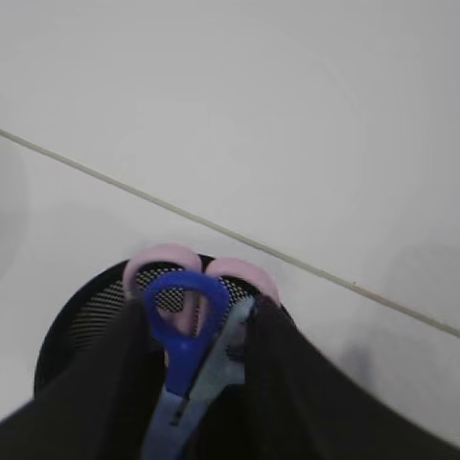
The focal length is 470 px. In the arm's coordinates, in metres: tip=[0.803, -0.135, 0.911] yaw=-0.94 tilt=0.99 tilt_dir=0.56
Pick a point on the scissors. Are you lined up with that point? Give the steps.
Scissors: pixel (184, 326)
Going straight down, the gripper lands at: (183, 345)
Offset right in the image ≈ 0.001 m
Offset up in the image ≈ 0.006 m
Image right, in the arm's axes = (cos(yaw), sin(yaw)) = (cos(-0.94), sin(-0.94)) = (0.590, -0.808)
Image up, in the arm's axes = (-sin(yaw), cos(yaw)) = (0.808, 0.590)
Move = offset right × image right + offset up × image up = 0.001 × (0.590, -0.808) + 0.006 × (0.808, 0.590) = (0.005, 0.003) m
New position = tip + move = (0.803, -0.135) + (0.005, 0.003) = (0.808, -0.132) m
Distance to move = √(0.005² + 0.003²) = 0.006 m
Lined up (within 0.02 m)? 0.006 < 0.02, so yes
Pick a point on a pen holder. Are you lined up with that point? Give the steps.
Pen holder: pixel (84, 322)
Going straight down, the gripper lands at: (183, 345)
Offset right in the image ≈ -0.031 m
Offset up in the image ≈ 0.009 m
Image right, in the arm's axes = (cos(yaw), sin(yaw)) = (cos(-0.94), sin(-0.94)) = (0.590, -0.808)
Image up, in the arm's axes = (-sin(yaw), cos(yaw)) = (0.808, 0.590)
Move = offset right × image right + offset up × image up = -0.031 × (0.590, -0.808) + 0.009 × (0.808, 0.590) = (-0.011, 0.030) m
New position = tip + move = (0.803, -0.135) + (-0.011, 0.030) = (0.792, -0.105) m
Distance to move = √((-0.011)² + 0.030²) = 0.032 m
Lined up (within 0.02 m)? 0.032 ≥ 0.02, so no
